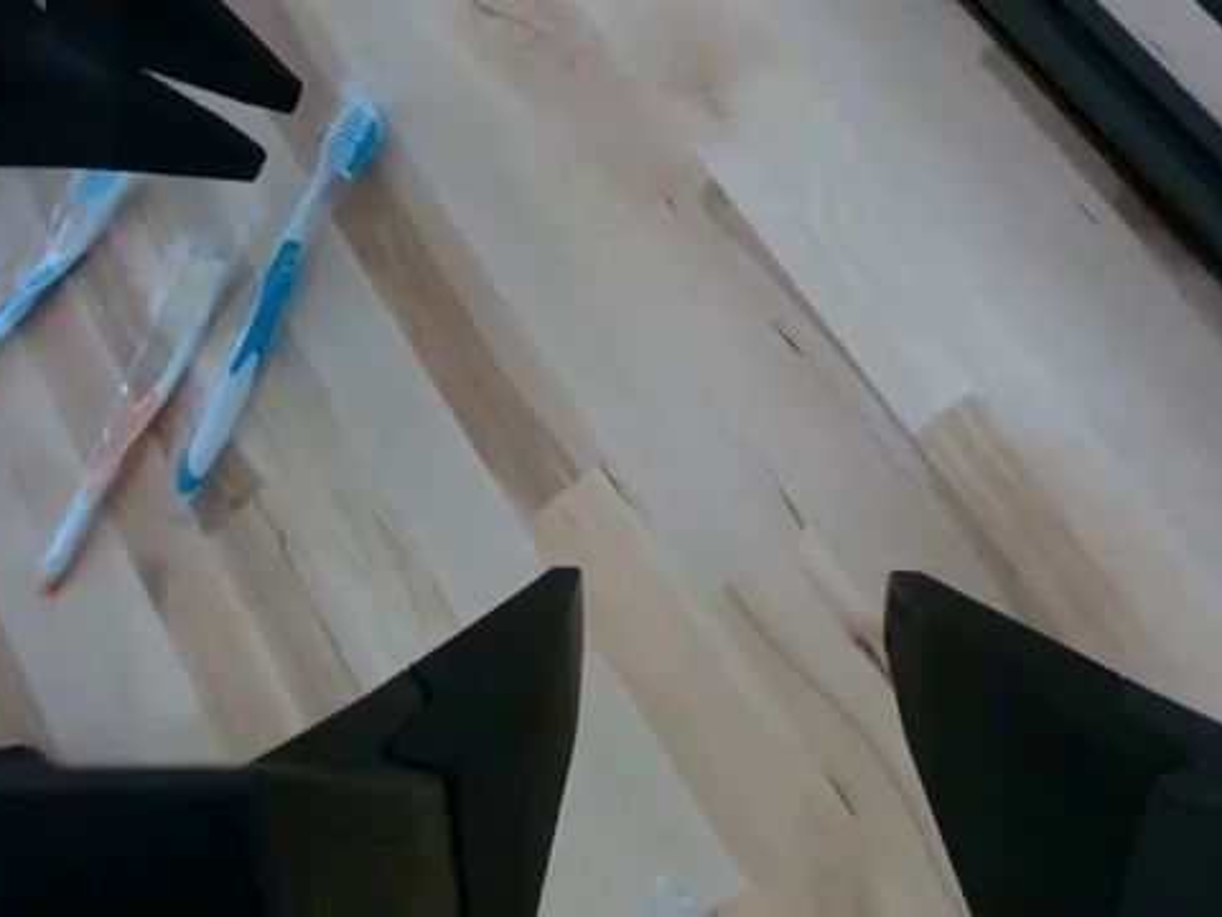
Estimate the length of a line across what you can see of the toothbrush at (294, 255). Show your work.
True span ≈ 18.2 cm
Opposite edges: (178, 489), (370, 104)
Span in the image = √((370 - 178)² + (489 - 104)²) = 430 px
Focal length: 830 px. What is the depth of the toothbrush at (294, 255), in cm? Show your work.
Distance = focal length · true span / span in the image = 830 · 18.2 / 430 = 35.1 cm
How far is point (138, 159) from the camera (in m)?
0.220
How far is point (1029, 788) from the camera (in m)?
0.071
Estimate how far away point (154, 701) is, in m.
0.366
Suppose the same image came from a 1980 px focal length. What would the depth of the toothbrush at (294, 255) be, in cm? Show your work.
Distance = focal length · true span / span in the image = 1980 · 18.2 / 430 = 83.8 cm
